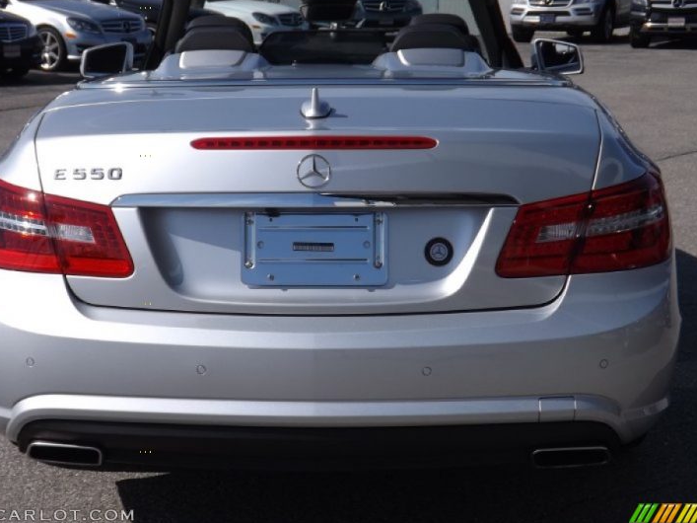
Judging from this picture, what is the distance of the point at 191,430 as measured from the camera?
3062 millimetres

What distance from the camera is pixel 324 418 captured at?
302cm

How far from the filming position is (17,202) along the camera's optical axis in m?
3.22

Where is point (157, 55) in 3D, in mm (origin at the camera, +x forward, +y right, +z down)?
(5390, -808, -868)

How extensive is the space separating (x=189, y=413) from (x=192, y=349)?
0.51 feet

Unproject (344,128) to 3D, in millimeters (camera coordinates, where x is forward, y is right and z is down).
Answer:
(3111, -10, -323)

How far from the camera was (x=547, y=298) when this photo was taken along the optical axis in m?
3.12

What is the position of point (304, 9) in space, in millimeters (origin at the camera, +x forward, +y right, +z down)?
(5554, -193, -1095)

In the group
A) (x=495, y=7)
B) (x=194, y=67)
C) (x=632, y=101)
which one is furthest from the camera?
(x=632, y=101)

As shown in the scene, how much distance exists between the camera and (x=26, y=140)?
3.29 m

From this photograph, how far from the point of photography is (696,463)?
4.10m

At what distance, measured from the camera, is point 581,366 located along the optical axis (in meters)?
3.10

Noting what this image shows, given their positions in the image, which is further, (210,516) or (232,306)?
(210,516)

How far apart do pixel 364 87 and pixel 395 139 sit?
1.66ft

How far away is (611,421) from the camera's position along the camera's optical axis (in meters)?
3.16

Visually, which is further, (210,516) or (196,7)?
(196,7)

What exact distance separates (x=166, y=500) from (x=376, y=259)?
1222mm

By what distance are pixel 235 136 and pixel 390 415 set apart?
2.51 feet

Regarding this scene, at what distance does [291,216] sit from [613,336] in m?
0.84

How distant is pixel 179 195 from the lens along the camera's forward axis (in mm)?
3066

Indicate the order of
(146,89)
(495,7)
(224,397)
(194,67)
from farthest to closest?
(495,7)
(194,67)
(146,89)
(224,397)

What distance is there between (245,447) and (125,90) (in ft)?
3.80

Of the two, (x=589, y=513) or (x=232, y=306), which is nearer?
(x=232, y=306)
